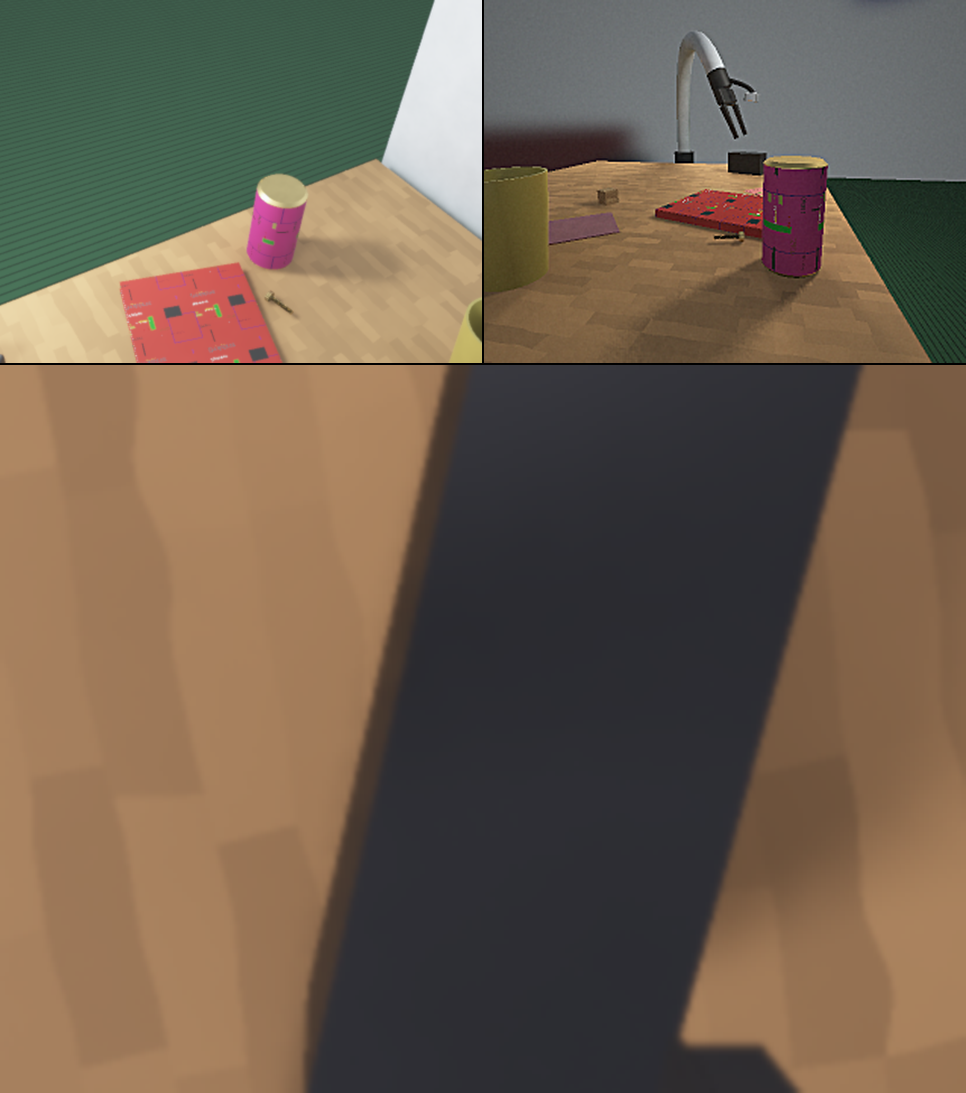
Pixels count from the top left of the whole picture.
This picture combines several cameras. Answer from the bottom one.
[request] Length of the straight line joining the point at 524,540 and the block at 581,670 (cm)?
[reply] ~1.7 centimeters
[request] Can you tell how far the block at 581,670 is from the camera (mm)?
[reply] ~154 millimeters
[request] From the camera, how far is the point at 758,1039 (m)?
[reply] ~0.227 meters
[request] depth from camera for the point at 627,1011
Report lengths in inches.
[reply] ~6.2 inches
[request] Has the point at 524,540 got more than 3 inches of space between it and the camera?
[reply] yes
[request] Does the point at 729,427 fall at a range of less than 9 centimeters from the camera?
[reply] no
